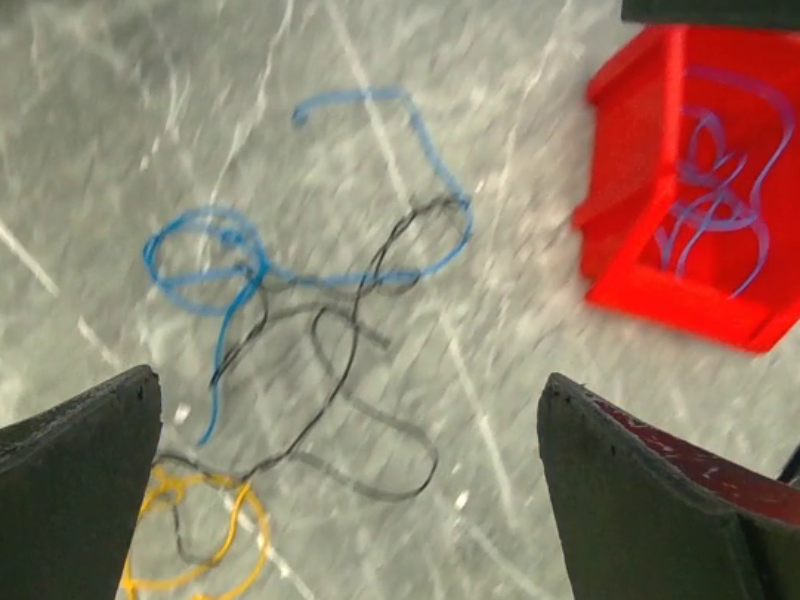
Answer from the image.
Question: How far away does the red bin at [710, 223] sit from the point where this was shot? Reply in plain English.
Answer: I'd say 386 mm.

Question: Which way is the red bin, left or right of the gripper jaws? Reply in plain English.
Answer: The answer is right.

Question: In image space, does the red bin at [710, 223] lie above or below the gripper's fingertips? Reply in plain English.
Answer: In the picture, the red bin at [710, 223] is above the gripper's fingertips.

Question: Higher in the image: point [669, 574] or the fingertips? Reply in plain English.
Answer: In the image, the fingertips appear higher than point [669, 574].

